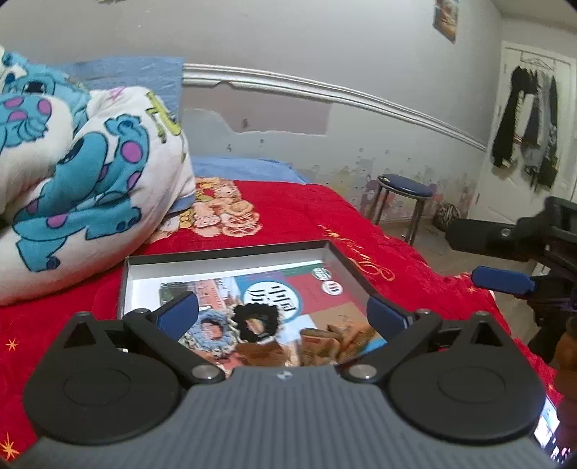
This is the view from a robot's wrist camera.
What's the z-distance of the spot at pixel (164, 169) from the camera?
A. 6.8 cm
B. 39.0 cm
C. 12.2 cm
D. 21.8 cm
B. 39.0 cm
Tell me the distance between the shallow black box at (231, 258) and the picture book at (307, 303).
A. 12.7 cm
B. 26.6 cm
A. 12.7 cm
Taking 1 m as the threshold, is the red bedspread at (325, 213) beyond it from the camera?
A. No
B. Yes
A. No
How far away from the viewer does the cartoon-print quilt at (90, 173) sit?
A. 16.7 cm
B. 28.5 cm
B. 28.5 cm
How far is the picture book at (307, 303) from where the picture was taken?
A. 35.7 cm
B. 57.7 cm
A. 35.7 cm
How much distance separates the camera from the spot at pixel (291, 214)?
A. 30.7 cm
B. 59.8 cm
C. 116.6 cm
B. 59.8 cm
